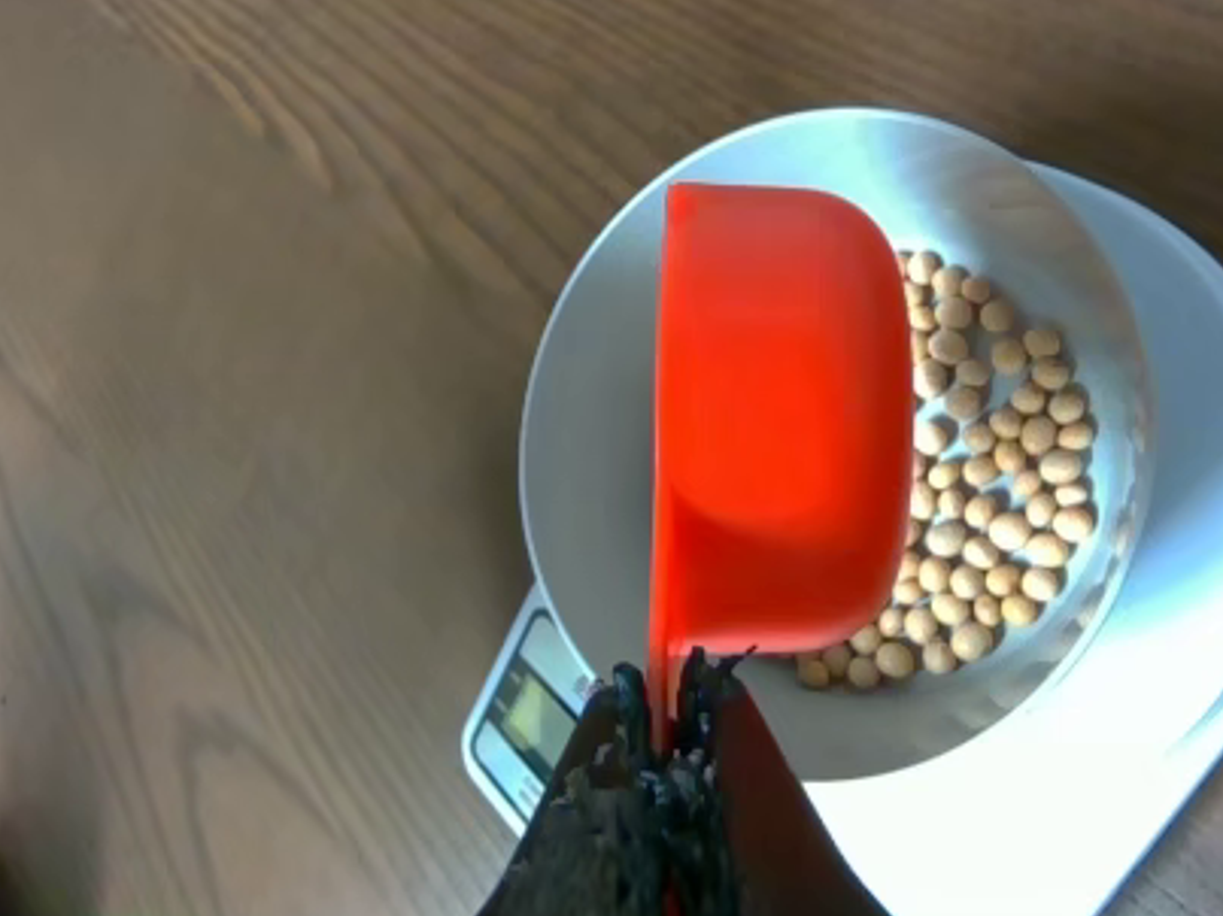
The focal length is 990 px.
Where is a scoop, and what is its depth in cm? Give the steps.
Position in the image: (781, 304)
Edge pixels: (776, 651), (791, 190)
Size in pixels = sqrt((791 - 776)^2 + (651 - 190)^2) = 461 px
True size ≈ 5.0 cm
Depth = focal length * true size / size in pixels = 990 * 5.0 / 461 = 10.7 cm
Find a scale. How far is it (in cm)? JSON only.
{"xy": [1057, 796], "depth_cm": 19.5}
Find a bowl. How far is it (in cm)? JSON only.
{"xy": [948, 192], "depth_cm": 17.6}
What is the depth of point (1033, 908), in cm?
19.5
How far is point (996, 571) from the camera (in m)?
0.185
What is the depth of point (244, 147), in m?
0.435
